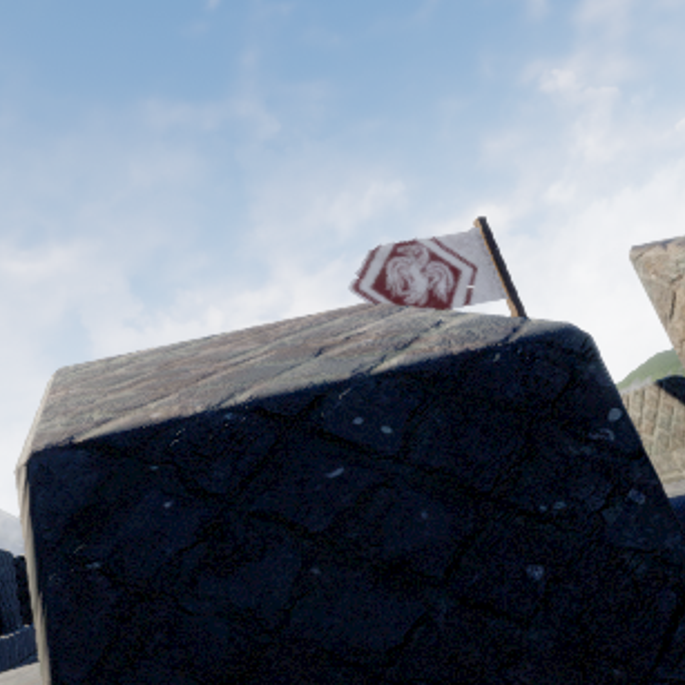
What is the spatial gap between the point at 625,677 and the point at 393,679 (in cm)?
46

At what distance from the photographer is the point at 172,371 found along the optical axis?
2.10 metres

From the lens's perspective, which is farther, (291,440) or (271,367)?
(271,367)

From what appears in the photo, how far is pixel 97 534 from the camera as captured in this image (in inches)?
54.8

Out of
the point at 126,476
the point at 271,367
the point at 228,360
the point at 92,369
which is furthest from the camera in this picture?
the point at 92,369

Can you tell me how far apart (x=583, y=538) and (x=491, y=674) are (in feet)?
1.12

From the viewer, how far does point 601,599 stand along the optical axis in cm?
162

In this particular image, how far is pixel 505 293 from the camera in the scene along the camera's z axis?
537 inches

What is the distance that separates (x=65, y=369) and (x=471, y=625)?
5.56 ft

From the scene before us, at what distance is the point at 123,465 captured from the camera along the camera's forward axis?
56.8 inches

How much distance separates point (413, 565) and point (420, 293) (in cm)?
1169

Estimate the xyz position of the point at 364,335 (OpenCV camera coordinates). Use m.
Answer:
(0.05, -0.02, 2.17)

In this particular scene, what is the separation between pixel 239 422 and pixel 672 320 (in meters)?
2.38

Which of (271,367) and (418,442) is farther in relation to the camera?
(271,367)

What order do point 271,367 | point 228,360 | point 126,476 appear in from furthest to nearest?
point 228,360
point 271,367
point 126,476

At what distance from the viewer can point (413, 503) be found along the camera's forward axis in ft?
5.18

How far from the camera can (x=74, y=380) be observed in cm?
224

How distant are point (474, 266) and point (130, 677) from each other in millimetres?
12735

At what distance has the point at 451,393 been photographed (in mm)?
1679

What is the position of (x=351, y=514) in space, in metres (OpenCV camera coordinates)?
(0.00, 0.35, 1.54)

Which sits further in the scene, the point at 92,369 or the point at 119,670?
the point at 92,369

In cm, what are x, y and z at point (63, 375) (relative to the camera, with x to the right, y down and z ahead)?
(-98, 12, 239)

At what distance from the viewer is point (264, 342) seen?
2382 millimetres
